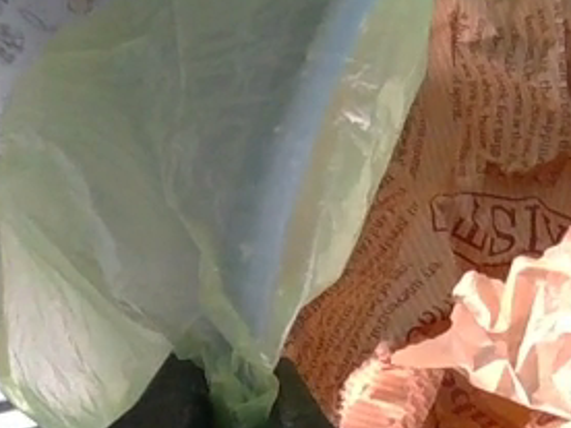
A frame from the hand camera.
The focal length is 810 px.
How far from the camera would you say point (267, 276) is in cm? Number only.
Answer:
12.1
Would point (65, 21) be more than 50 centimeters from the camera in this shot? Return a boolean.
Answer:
False
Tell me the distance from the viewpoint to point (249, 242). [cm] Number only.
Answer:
12.1
